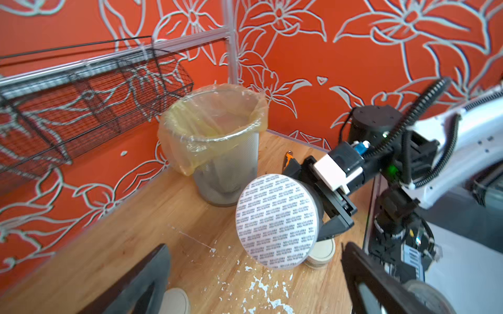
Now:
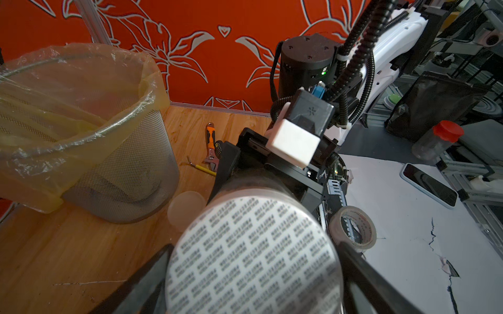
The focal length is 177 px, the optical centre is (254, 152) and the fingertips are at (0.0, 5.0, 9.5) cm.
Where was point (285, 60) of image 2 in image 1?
[353, 120]
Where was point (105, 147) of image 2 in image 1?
[226, 147]
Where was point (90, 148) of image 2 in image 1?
[219, 145]
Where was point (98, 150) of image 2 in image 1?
[222, 147]
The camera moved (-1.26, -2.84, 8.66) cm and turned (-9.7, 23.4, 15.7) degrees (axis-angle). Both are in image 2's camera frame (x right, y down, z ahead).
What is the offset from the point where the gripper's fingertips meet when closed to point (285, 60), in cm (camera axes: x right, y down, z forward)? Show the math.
Same point in image 1: (353, 120)
Lens distortion: small, but non-square pixels can throw off triangulation
Depth ≈ 19.9 cm
Right of the camera ≈ 3.5 cm
Down from the camera ≈ -9.7 cm
Offset = (right, down, depth) − fingertips = (3.5, -9.7, 19.9) − (0.0, 5.0, 9.5) = (3.5, -14.7, 10.4) cm
Would closing now pinch that exact spot? no
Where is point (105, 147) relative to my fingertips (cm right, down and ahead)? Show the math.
Same point in image 1: (226, 147)
Lens distortion: small
Corrected for the turn = (226, 147) rotated by (9.7, -23.4, -15.7) degrees = (136, 134)
Shift in x = 136 − 105 = 31 px
Pixels from centre = 136 − 254 = -118 px
Depth = (focal length × move right − pixels from centre × move ahead) ÷ shift = (177 × (-1.26) − (-118) × 8.66) ÷ 31 = (-223.02 − (-1021.88)) ÷ 31 = 798.86 ÷ 31 = 25.8 cm
Right of the camera = (x − centre x) × depth ÷ focal length = (105 − 254) × 25.8 ÷ 177 = -21.7 cm
Down from the camera = (y − centre y) × depth ÷ focal length = (147 − 152) × 25.8 ÷ 177 = -0.7 cm
Offset = (right, down, depth) − fingertips = (-21.7, -0.7, 25.8) − (0.0, 5.0, 9.5) = (-21.7, -5.7, 16.3) cm
Would closing now pinch that exact spot? no
